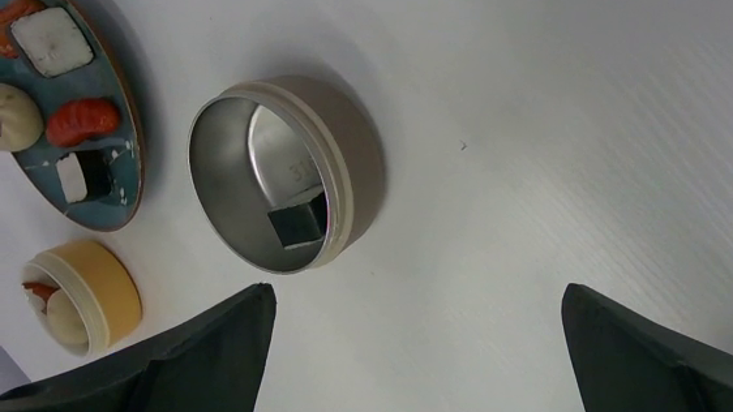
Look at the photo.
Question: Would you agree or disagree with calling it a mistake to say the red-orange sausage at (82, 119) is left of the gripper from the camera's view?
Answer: disagree

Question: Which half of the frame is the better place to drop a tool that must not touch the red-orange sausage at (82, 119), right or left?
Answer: right

